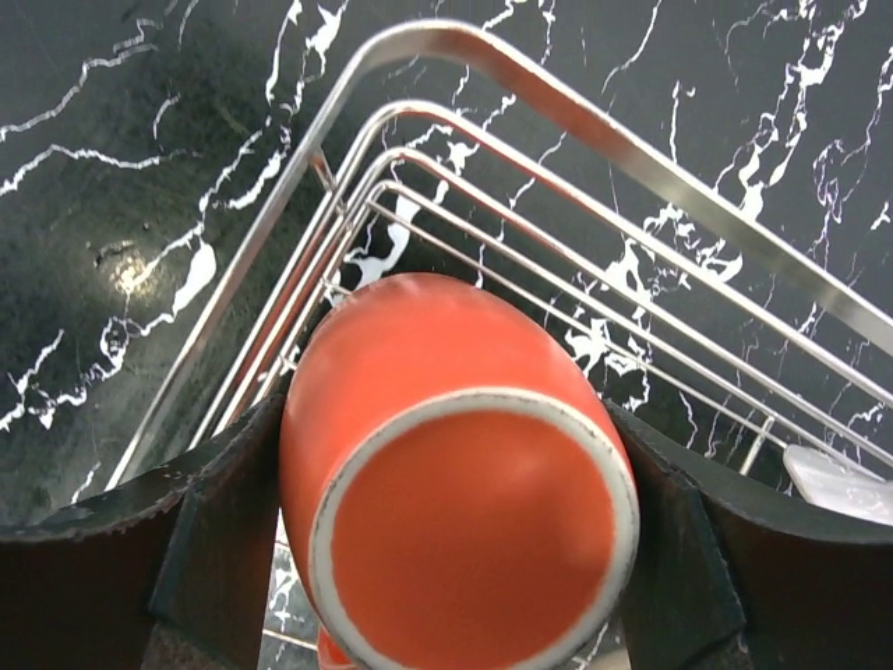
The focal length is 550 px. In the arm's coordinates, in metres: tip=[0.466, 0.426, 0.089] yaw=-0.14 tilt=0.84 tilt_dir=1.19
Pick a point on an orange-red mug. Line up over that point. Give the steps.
Orange-red mug: at (461, 508)
Where the gripper would land: (445, 412)
Offset right in the picture ≈ -0.011 m (measured in the arm's xy plane; from this camera angle, the point appears right of the landing spot)
Offset up in the picture ≈ -0.005 m
Picture right, in the arm's axes = (cos(yaw), sin(yaw)) = (cos(-0.14), sin(-0.14)) = (0.990, -0.140)
Picture up, in the arm's axes = (-sin(yaw), cos(yaw)) = (0.140, 0.990)
Move = offset right · picture right + offset up · picture up = -0.011 · (0.990, -0.140) + (-0.005) · (0.140, 0.990) = (-0.012, -0.003) m
Target = tip + move = (0.466, 0.426) + (-0.012, -0.003) = (0.454, 0.423) m
Length of the move = √((-0.012)² + (-0.003)²) = 0.012 m
Lined up before the move (within 0.02 m)? 0.012 < 0.02, so yes
